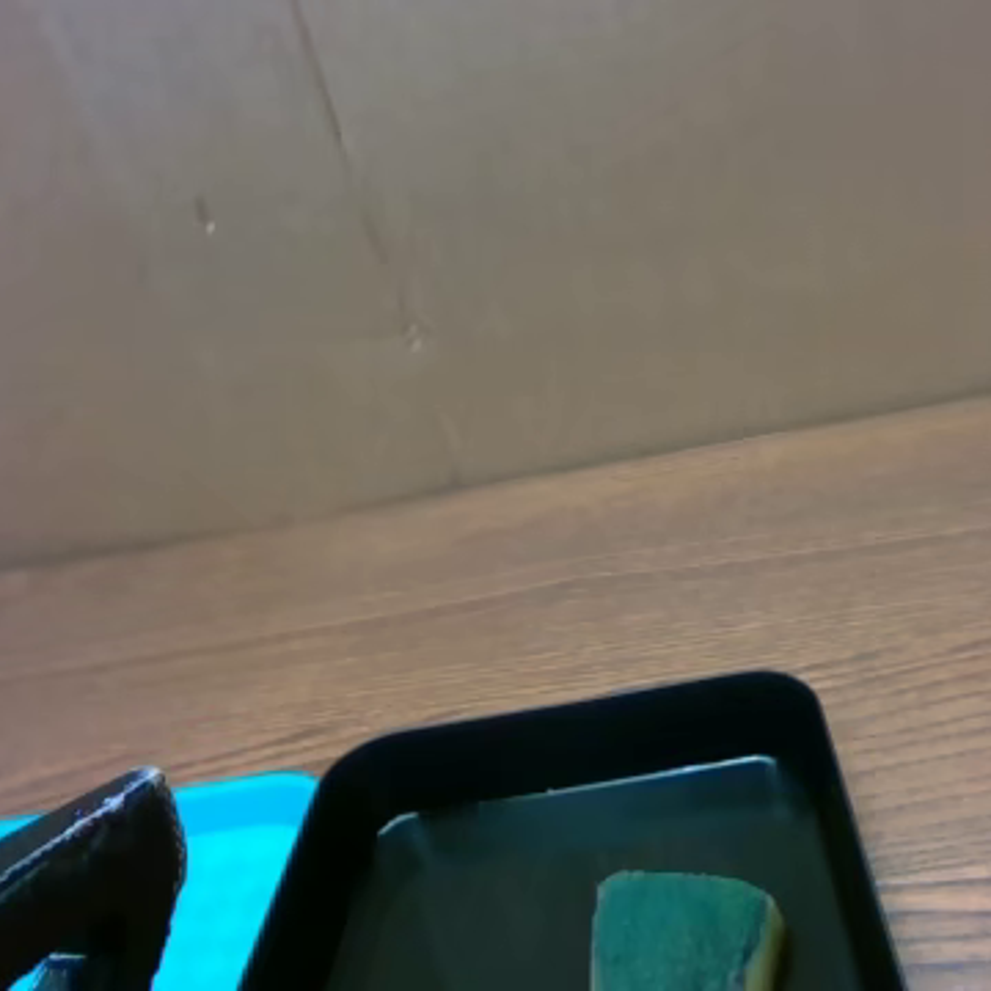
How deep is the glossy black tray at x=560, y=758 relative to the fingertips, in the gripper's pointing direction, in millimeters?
201

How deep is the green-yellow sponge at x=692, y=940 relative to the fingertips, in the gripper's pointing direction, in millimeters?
106

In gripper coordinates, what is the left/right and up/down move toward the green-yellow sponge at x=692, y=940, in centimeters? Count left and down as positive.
(-2.5, 15.0)

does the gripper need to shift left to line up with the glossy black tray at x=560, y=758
yes

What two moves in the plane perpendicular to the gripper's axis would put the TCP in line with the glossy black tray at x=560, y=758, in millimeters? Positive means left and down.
(18, 167)

